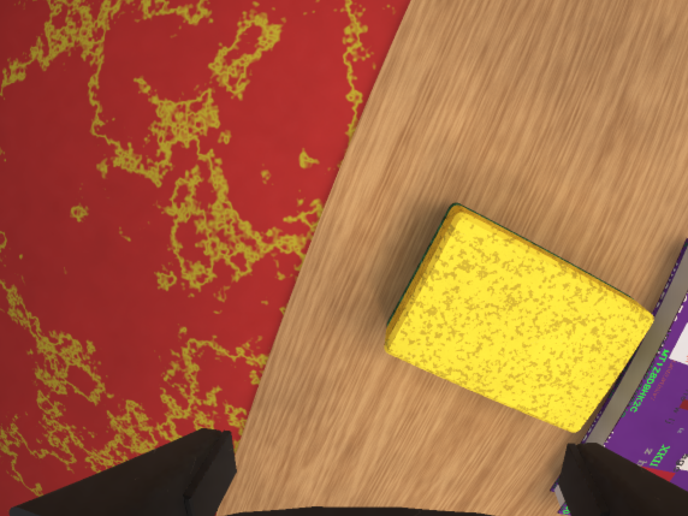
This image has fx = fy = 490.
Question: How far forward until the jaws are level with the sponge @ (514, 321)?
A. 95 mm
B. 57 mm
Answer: A

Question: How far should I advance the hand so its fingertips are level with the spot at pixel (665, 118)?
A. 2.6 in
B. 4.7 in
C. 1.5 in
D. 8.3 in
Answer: B

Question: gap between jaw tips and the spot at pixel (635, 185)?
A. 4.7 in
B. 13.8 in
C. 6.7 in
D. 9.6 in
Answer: C

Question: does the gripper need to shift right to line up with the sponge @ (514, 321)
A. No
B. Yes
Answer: B

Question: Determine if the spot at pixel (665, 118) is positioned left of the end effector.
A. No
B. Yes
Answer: A

